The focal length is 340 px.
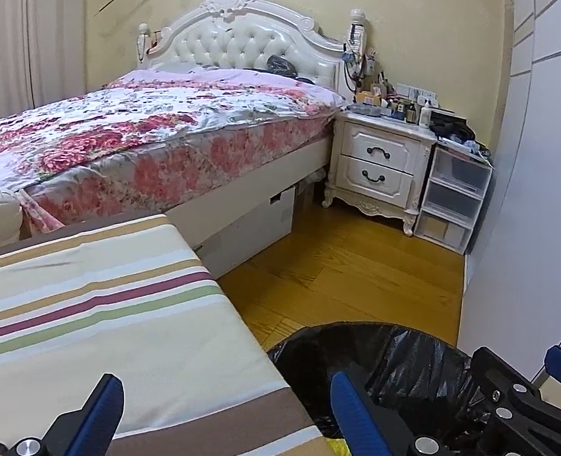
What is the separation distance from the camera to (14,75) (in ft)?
6.355

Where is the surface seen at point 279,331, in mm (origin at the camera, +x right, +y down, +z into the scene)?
(-1, 333, 1062)

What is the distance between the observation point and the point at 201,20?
216.4cm

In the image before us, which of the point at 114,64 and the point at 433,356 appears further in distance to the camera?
the point at 114,64

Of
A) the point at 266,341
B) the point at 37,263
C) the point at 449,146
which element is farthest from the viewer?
the point at 449,146

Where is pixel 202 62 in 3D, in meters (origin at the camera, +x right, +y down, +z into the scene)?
(-0.519, -1.256, 2.269)

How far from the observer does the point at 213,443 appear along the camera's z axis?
0.472 ft

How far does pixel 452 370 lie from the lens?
0.998ft

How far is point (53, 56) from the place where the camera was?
87.18 inches

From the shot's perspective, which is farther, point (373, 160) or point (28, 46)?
point (28, 46)

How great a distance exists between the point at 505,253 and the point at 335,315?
0.631 metres

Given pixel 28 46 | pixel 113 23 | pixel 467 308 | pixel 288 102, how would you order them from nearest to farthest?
pixel 467 308 < pixel 288 102 < pixel 28 46 < pixel 113 23

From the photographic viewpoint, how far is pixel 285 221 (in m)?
1.550

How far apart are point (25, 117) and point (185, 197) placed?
1074 millimetres

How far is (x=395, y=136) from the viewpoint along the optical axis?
62.75 inches

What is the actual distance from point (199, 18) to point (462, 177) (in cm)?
207.0

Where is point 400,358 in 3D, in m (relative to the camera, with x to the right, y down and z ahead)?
(0.132, 0.132, 0.326)

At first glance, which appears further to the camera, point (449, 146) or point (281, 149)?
point (449, 146)

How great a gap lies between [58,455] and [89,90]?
346.4 centimetres

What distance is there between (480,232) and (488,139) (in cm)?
60.3

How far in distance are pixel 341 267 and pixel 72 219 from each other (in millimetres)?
1085

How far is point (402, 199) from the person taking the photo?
1688mm

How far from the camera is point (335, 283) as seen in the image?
131.3 cm
